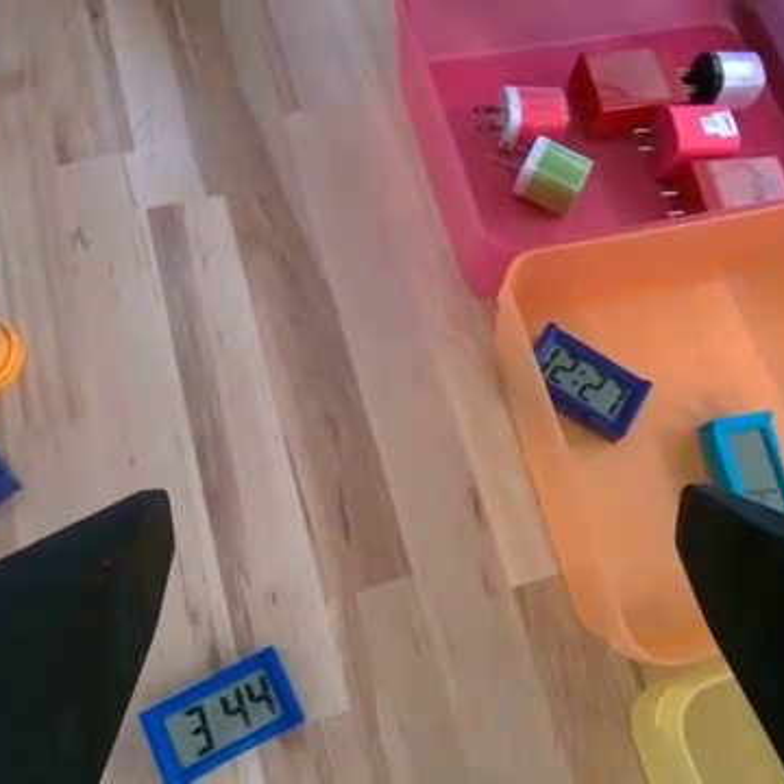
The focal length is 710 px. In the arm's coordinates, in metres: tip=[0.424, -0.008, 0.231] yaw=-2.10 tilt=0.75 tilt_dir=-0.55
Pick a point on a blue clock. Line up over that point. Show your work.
Blue clock: at (223, 715)
Where the gripper would land: (383, 624)
Offset right in the picture ≈ -0.069 m
Offset up in the picture ≈ -0.038 m
Picture right, in the arm's axes = (cos(yaw), sin(yaw)) = (cos(-2.10), sin(-2.10)) = (-0.505, -0.863)
Picture up, in the arm's axes = (-sin(yaw), cos(yaw)) = (0.863, -0.505)
Move = offset right × picture right + offset up × picture up = -0.069 × (-0.505, -0.863) + (-0.038) × (0.863, -0.505) = (0.002, 0.079) m
Target = tip + move = (0.424, -0.008) + (0.002, 0.079) = (0.426, 0.071) m
Length of the move = √(0.002² + 0.079²) = 0.079 m
Already lined up (within 0.02 m)? 0.079 ≥ 0.02, so no
